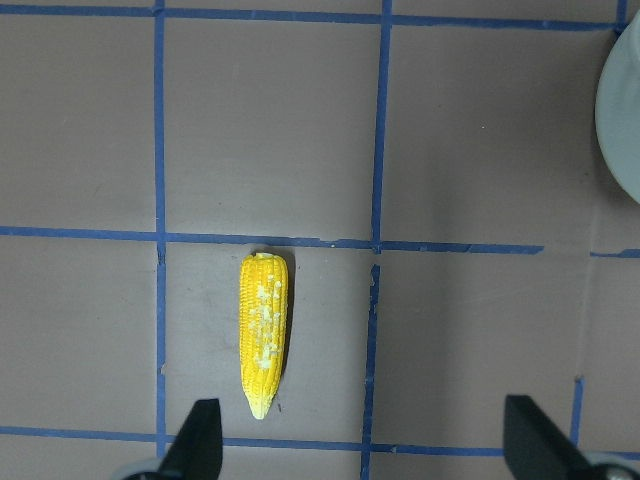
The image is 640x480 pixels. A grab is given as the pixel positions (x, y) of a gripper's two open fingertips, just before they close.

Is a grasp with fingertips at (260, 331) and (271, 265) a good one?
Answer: No

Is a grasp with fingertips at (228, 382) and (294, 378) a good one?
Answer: No

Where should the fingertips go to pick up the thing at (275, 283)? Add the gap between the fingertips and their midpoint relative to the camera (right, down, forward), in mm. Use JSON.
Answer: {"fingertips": [[233, 333], [295, 335]], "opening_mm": 68, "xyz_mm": [-64, 102, 510]}

